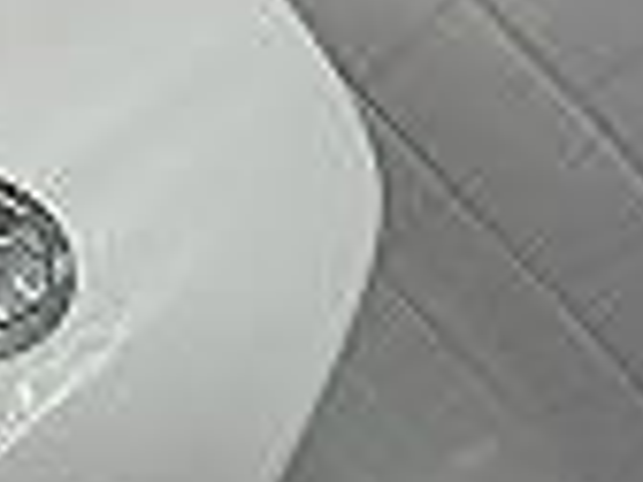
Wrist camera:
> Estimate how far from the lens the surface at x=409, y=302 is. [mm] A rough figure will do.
489 millimeters.
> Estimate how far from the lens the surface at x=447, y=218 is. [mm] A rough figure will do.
454 millimeters.
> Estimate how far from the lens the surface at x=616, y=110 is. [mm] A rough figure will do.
392 millimeters.
